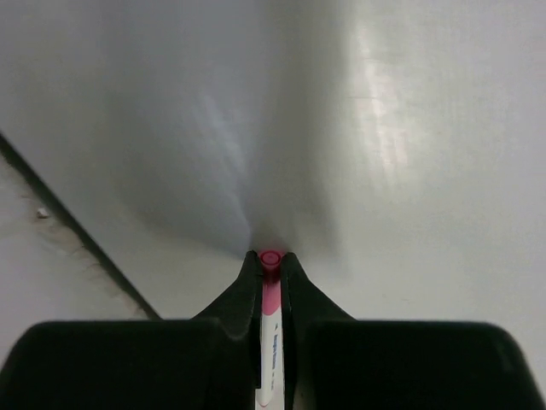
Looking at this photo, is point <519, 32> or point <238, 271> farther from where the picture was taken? That's point <238, 271>.
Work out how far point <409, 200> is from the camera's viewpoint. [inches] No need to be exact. I'd say 5 inches.
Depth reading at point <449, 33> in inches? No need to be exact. I'd estimate 4 inches.
